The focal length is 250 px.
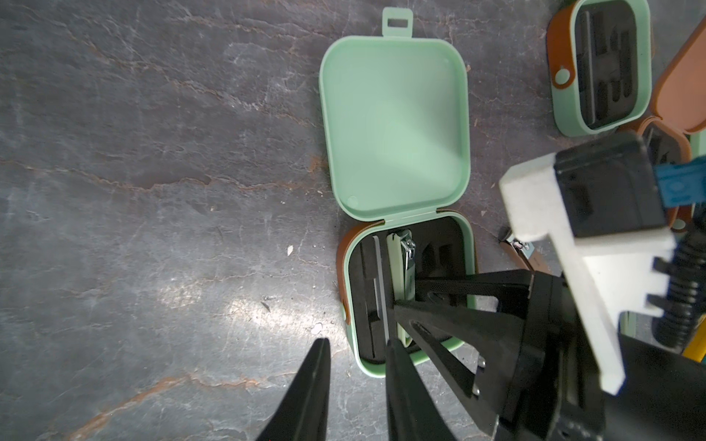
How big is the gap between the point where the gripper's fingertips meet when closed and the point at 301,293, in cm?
8.8

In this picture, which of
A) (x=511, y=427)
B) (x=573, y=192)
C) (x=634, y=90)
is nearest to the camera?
(x=573, y=192)

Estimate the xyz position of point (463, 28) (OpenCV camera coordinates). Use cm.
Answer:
(8.4, -13.6, 19.2)

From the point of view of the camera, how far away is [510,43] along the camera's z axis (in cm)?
20.7

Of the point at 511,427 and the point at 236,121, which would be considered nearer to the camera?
the point at 511,427

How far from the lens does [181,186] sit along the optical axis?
146mm

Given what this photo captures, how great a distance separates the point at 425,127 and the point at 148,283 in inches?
8.08

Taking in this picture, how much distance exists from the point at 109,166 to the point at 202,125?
0.052 metres

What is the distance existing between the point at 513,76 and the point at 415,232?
0.155 metres

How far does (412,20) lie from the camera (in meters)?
0.176

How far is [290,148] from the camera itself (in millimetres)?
163

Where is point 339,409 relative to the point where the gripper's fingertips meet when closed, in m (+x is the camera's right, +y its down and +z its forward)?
(-0.013, 0.094, 0.099)

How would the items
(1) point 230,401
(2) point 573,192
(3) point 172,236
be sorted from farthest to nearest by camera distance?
(1) point 230,401, (3) point 172,236, (2) point 573,192

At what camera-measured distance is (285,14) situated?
0.502 feet

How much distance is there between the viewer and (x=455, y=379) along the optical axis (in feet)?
0.486

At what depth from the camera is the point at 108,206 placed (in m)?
0.137

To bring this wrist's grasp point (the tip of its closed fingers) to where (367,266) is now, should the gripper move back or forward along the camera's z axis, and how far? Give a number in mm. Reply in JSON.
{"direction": "forward", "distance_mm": 82}

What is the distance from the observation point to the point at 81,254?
13.5cm

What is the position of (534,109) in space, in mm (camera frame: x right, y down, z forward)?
(162, -89, 223)

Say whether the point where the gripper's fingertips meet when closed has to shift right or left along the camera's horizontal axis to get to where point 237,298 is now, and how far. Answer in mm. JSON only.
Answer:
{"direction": "left", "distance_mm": 78}

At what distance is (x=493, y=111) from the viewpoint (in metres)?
0.210

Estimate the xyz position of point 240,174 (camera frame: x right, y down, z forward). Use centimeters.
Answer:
(-7.2, -2.3, 15.5)

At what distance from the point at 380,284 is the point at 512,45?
217 millimetres

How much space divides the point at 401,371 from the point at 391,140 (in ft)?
0.461

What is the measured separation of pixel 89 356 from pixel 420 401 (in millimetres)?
188

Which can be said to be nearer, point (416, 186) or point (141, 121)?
point (141, 121)

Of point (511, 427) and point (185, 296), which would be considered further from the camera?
point (185, 296)
